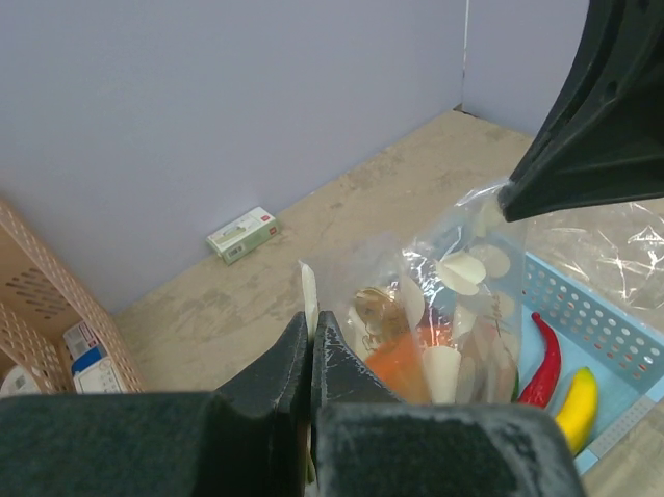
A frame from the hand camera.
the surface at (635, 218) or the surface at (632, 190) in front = surface at (632, 190)
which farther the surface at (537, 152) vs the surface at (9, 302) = surface at (9, 302)
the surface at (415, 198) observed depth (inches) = 28.9
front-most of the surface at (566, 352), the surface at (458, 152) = surface at (566, 352)
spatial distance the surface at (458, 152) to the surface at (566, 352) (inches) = 18.2
